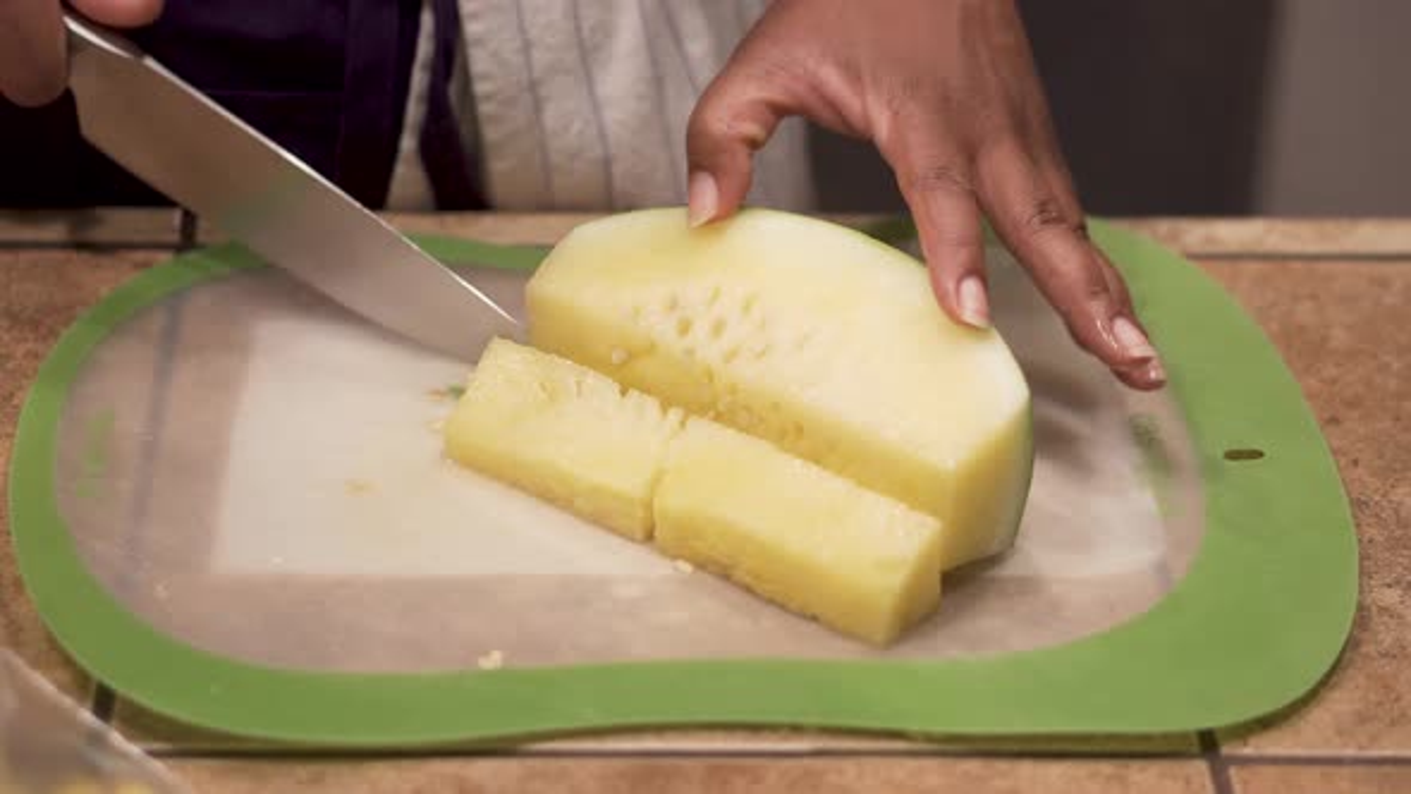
length the cutting board located at (546, 618) please
[cm]
35.1 cm
